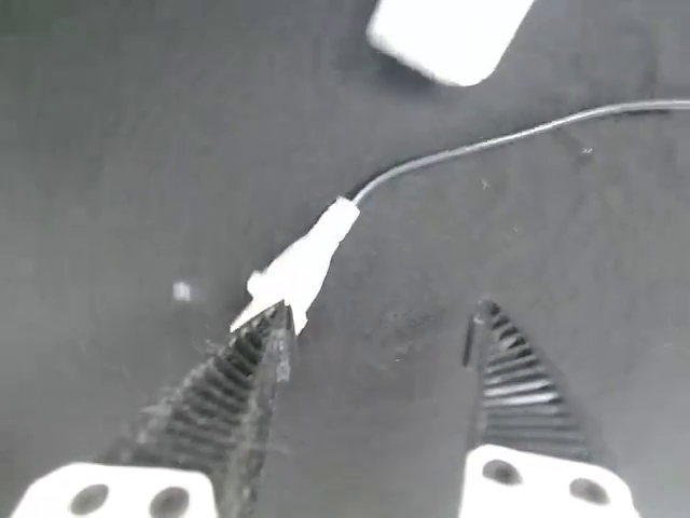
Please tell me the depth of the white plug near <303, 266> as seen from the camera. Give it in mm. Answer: approx. 154 millimetres
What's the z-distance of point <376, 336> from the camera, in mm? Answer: approx. 181 millimetres
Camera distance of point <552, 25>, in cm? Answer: approx. 15.2 centimetres
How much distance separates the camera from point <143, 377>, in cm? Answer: approx. 15.6 centimetres
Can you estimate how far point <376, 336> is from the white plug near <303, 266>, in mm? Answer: approx. 45 millimetres
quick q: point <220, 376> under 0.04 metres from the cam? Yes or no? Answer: no
